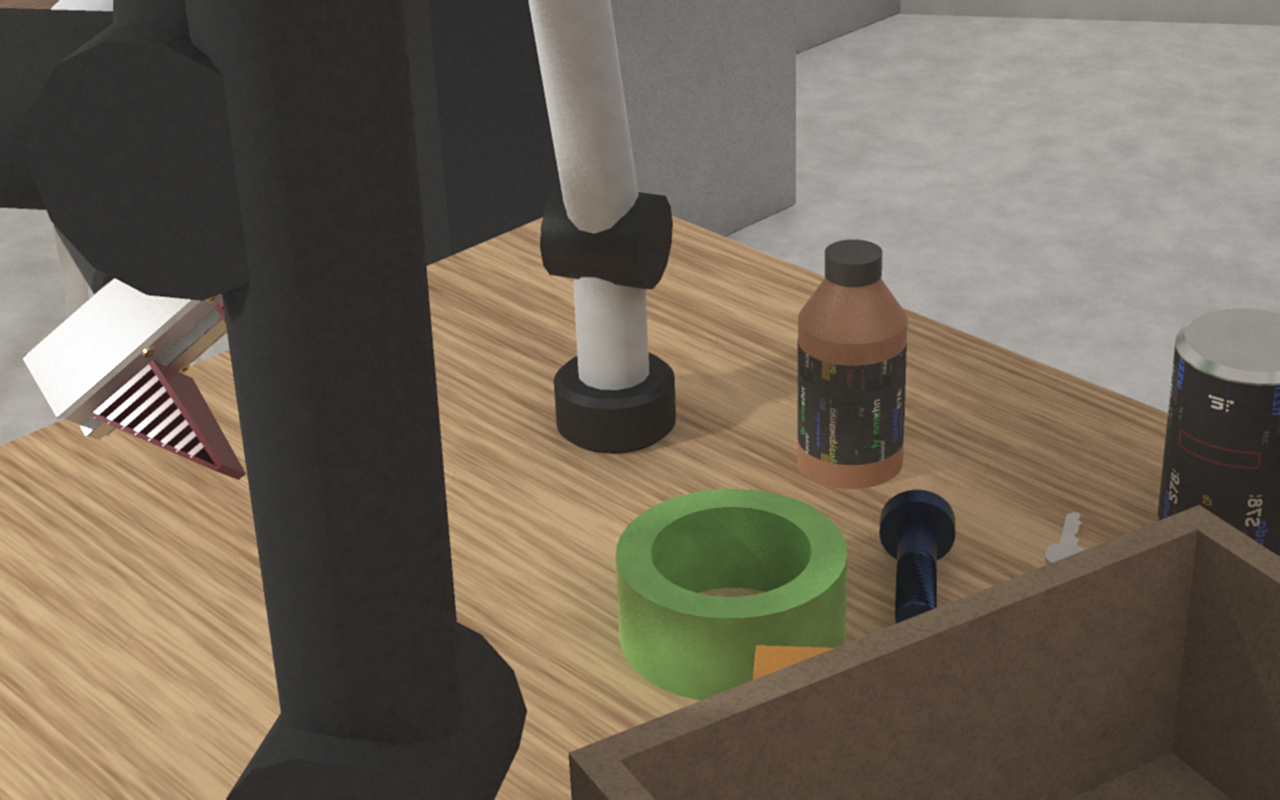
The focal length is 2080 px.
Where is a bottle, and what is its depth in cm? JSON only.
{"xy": [851, 372], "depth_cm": 108.0}
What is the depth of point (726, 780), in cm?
77.4
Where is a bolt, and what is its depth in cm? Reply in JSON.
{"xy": [916, 547], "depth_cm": 101.3}
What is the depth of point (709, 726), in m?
0.76
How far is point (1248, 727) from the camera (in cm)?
86.2
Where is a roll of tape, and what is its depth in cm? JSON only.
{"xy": [720, 556], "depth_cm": 103.0}
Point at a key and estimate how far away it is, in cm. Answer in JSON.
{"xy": [1066, 540], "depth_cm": 106.1}
